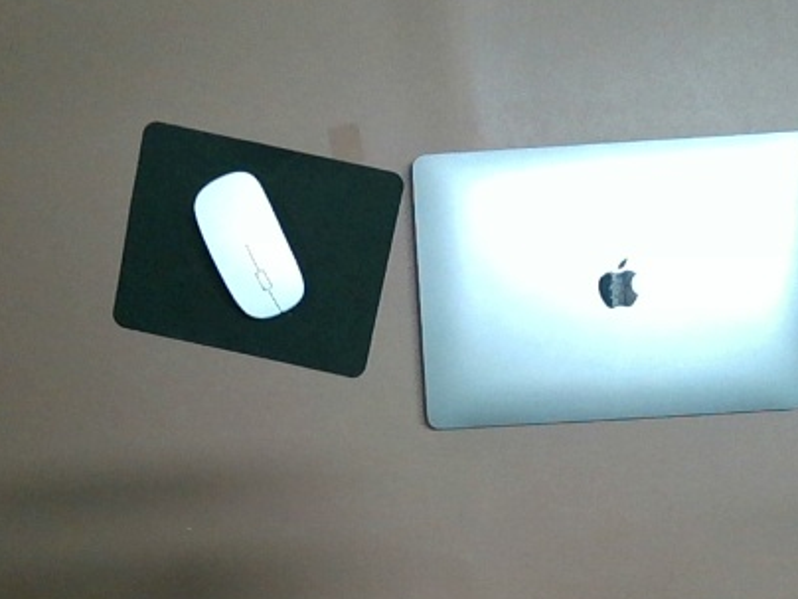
Query: In the camera image, the white mouse is absent from which side of the laptop: left or right?
Result: Right.
Query: A tight bounding box around the laptop must grow to also include the white mouse. Which side edge has to be pushed outward, the right or left one?
Result: Left.
Query: Would placing the white mouse require less free space than placing the laptop?
Result: Yes.
Query: Comparing the laptop with the white mouse, is it an error to call the laptop the larger one?
Result: No.
